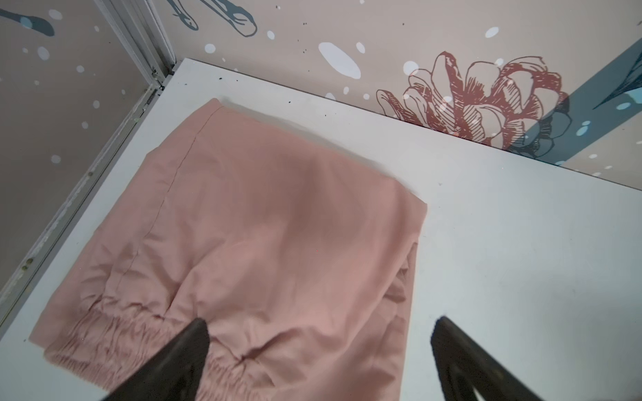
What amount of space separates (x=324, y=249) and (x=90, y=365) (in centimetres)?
19.3

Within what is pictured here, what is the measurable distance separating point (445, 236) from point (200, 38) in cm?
41.0

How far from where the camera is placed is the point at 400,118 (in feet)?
1.18

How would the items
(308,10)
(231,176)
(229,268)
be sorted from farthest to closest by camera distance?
(308,10), (231,176), (229,268)

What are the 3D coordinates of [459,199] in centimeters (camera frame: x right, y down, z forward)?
(18.2, -0.1, 30.7)

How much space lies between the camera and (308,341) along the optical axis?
0.20 metres

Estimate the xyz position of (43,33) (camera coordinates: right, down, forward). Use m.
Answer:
(-0.280, -0.158, 0.229)

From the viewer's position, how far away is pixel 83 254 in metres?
0.21

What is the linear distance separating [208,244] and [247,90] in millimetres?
218

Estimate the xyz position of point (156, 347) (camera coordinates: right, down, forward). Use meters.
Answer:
(-0.128, 0.107, 0.183)

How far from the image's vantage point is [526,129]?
13.03 inches

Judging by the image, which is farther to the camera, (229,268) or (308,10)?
(308,10)

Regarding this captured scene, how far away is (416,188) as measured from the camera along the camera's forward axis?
1.003 ft

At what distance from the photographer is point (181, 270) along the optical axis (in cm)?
19.9

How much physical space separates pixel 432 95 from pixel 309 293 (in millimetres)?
289

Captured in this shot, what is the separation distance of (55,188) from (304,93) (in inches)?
12.95

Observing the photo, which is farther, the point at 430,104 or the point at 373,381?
the point at 430,104

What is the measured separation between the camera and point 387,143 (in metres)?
0.33

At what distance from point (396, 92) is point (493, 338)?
300mm

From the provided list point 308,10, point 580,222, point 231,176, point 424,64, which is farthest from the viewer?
point 580,222

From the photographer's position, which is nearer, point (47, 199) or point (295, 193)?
point (295, 193)

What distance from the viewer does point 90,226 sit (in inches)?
9.52

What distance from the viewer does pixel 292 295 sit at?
199 mm
